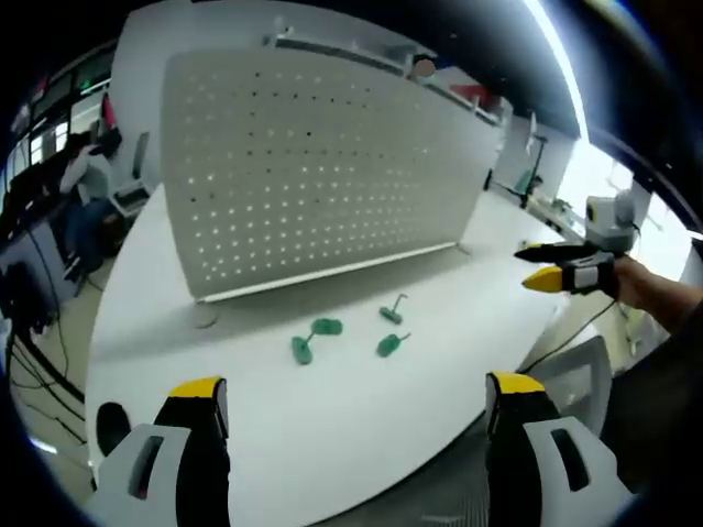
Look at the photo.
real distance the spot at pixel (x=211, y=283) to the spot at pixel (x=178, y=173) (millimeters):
182
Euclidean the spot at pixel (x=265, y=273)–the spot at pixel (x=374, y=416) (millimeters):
276
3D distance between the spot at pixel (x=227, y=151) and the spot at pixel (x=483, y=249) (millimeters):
760
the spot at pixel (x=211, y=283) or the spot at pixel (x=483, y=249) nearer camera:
spot at pixel (x=211, y=283)
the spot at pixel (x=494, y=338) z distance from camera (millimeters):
380
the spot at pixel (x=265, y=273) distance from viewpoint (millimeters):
373
